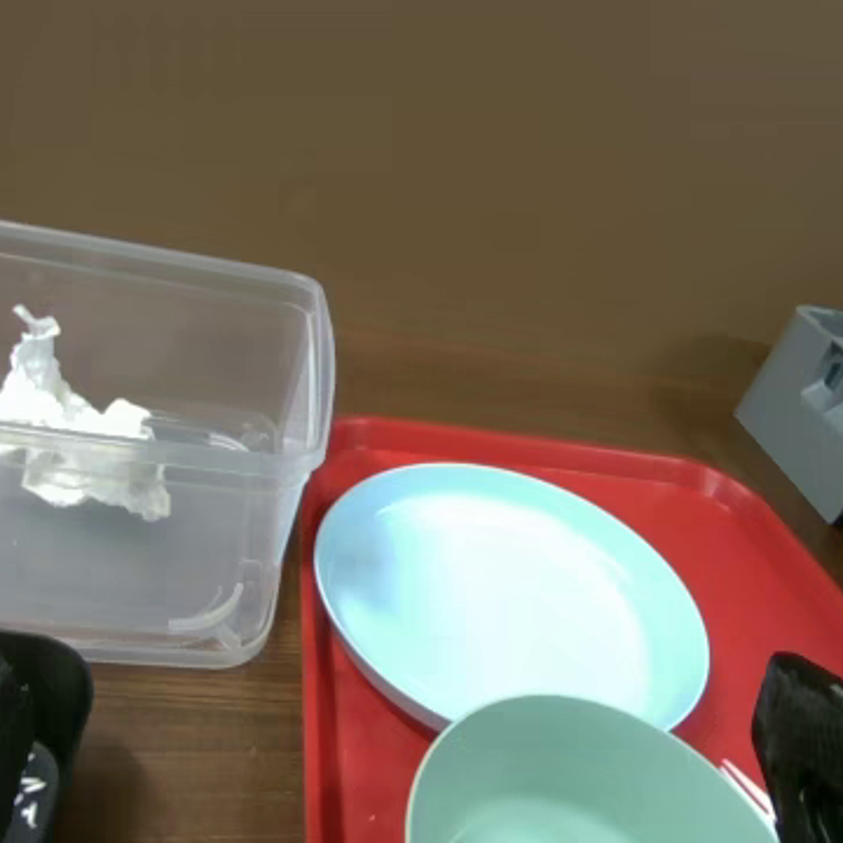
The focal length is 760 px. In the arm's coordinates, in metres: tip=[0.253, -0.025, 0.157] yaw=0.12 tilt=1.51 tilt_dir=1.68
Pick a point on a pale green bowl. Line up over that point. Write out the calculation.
Pale green bowl: at (549, 771)
Spot straight below the gripper: below the image
Error right in the image ≈ 0.089 m
Error up in the image ≈ 0.107 m
Image right, in the arm's axes = (cos(yaw), sin(yaw)) = (cos(0.12), sin(0.12)) = (0.993, 0.120)
Image up, in the arm's axes = (-sin(yaw), cos(yaw)) = (-0.120, 0.993)
Move = error right · image right + error up · image up = 0.089 · (0.993, 0.120) + 0.107 · (-0.120, 0.993) = (0.076, 0.117) m
New position = tip + move = (0.253, -0.025) + (0.076, 0.117) = (0.329, 0.092) m
Distance to move = √(0.076² + 0.117²) = 0.140 m
Already lined up (within 0.02 m)? 0.140 ≥ 0.02, so no
